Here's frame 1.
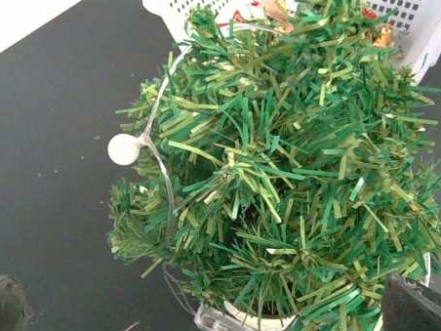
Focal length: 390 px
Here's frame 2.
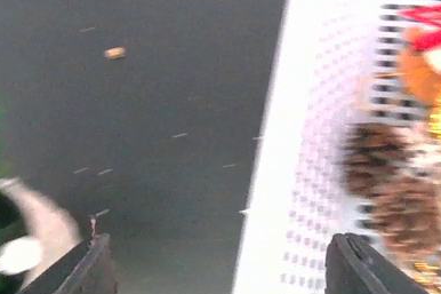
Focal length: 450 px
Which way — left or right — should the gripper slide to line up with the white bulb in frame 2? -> left
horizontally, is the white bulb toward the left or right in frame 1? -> left
